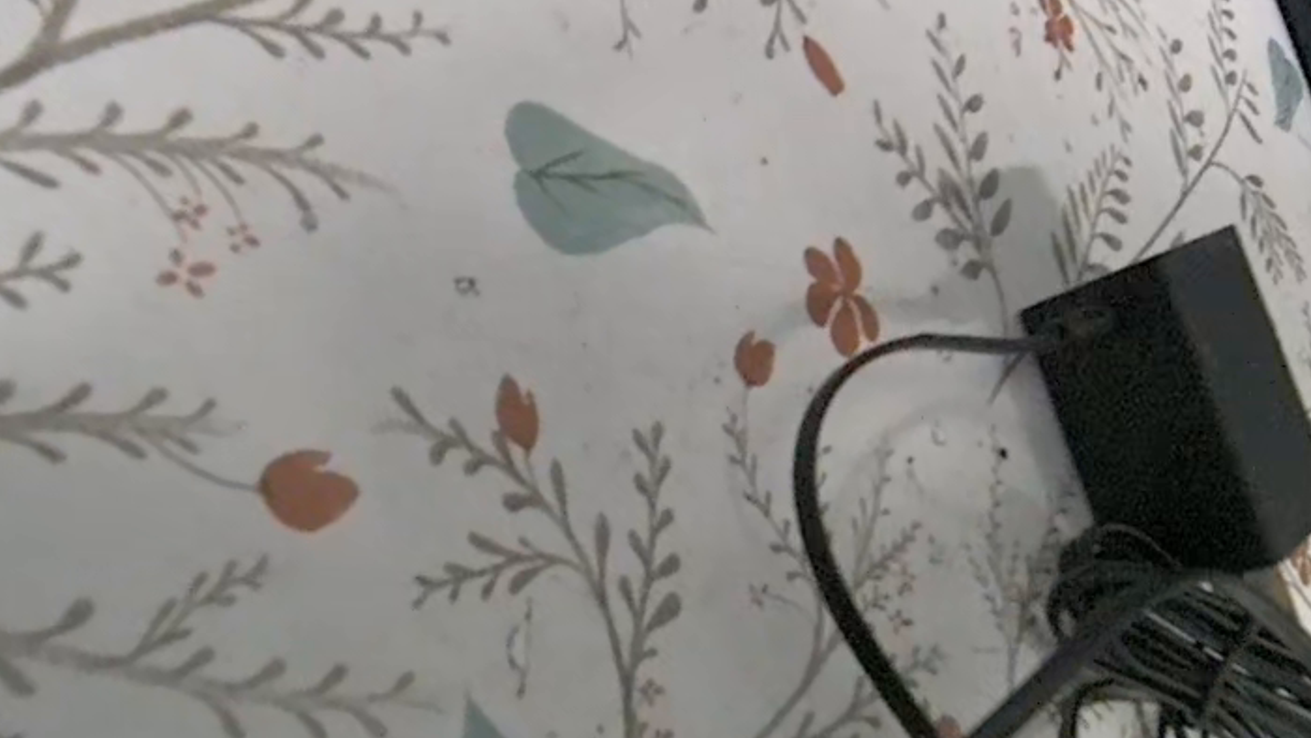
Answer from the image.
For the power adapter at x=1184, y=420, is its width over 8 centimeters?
No.
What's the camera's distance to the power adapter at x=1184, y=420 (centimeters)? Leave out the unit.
19.7
